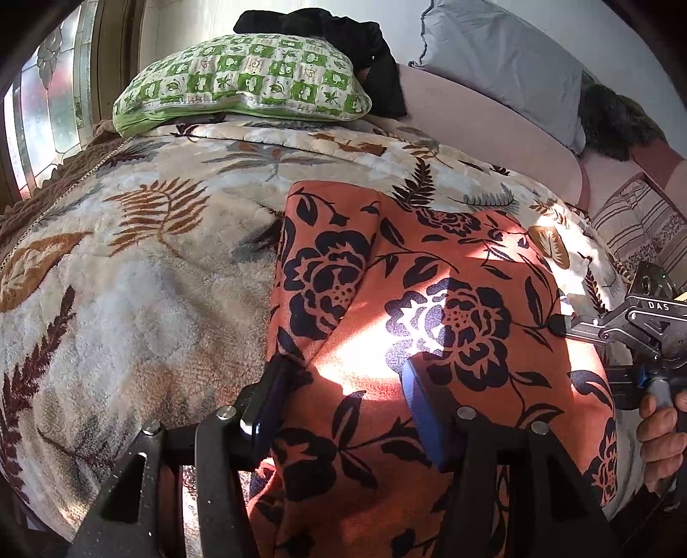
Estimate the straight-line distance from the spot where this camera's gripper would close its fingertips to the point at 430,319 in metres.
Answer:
0.051

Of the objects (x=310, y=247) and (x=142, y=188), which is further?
(x=142, y=188)

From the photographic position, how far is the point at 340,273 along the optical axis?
136 mm

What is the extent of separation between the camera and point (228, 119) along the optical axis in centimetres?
37.9

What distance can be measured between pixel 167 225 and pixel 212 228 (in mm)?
50

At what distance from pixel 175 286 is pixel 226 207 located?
105 millimetres

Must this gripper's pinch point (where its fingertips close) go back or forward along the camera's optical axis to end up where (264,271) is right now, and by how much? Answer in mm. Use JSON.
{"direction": "forward", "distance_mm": 50}

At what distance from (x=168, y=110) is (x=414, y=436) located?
0.539 metres

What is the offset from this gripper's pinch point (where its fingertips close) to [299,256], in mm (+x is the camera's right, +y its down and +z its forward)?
(-22, -55, 5)

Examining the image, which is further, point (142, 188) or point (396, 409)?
point (142, 188)

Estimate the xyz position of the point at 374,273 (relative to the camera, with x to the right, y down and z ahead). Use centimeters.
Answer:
(1.8, -1.2, 14.5)

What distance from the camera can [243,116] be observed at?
1.257ft

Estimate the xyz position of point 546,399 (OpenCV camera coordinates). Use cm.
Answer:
(11.6, 5.9, 10.8)

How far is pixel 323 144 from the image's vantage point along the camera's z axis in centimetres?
33.3

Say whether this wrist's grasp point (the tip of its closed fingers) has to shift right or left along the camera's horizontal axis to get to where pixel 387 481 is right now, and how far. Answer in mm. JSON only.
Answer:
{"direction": "right", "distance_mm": 18}

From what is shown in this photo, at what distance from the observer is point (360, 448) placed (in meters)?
0.091

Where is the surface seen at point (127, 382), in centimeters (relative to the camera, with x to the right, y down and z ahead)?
(-11.7, 4.8, 10.2)

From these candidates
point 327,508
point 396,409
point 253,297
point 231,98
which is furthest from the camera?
point 231,98

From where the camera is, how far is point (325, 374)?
0.109 meters

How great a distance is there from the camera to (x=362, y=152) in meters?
0.342

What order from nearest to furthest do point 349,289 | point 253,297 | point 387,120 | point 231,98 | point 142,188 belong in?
point 349,289 < point 253,297 < point 142,188 < point 231,98 < point 387,120

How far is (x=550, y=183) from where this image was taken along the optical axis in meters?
0.511

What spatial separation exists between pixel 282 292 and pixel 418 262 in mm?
84

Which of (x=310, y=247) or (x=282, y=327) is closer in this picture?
(x=282, y=327)

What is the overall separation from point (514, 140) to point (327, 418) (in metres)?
0.741

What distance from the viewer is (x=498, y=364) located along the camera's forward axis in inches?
4.79

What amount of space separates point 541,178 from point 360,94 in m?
0.522
